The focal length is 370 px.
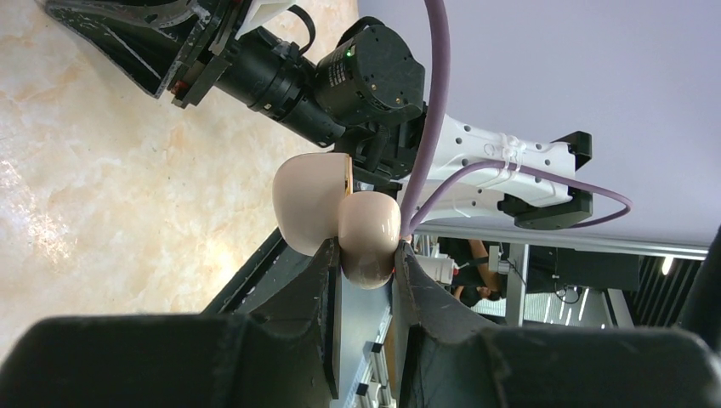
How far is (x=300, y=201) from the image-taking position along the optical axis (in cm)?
13.3

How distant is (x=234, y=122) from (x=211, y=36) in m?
0.208

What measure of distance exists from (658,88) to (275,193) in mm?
863

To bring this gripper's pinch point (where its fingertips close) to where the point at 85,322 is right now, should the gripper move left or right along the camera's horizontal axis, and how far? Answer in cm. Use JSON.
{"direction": "left", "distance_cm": 2.7}

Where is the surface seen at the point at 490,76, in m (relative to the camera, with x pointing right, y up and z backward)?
(0.269, 0.278, -0.794)

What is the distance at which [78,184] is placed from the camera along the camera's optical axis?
0.268 meters

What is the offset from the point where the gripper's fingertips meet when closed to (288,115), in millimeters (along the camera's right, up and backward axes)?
(-61, 89, -138)

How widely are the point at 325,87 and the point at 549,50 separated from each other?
25.93 inches

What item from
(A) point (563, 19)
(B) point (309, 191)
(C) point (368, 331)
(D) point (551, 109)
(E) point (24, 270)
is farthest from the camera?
(C) point (368, 331)

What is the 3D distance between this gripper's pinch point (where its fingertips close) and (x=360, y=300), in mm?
759

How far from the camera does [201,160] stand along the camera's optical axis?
1.251 ft

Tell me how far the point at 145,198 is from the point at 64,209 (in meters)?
0.066

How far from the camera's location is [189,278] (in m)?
0.377

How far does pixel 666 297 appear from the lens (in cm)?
355.1

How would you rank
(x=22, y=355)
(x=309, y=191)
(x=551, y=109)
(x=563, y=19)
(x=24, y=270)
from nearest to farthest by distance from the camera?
(x=22, y=355) < (x=309, y=191) < (x=24, y=270) < (x=563, y=19) < (x=551, y=109)

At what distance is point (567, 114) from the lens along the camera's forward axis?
2.577 ft

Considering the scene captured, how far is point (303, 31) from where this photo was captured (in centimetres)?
55.6

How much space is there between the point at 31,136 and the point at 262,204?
0.267 m

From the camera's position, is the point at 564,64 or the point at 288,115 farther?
the point at 564,64

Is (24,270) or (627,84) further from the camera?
(627,84)

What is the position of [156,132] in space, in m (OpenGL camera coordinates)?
(-0.189, 0.065, -0.328)

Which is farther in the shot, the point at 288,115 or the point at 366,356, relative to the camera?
the point at 366,356

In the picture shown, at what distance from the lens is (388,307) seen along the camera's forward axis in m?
1.140

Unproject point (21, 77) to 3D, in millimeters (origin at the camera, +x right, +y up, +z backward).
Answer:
(-220, 81, -233)

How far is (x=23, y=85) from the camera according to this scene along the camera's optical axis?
9.23 inches

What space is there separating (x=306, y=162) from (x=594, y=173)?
34.76 inches

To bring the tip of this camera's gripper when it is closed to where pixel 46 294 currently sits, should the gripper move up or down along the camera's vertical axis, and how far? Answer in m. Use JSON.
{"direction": "down", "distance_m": 0.044}
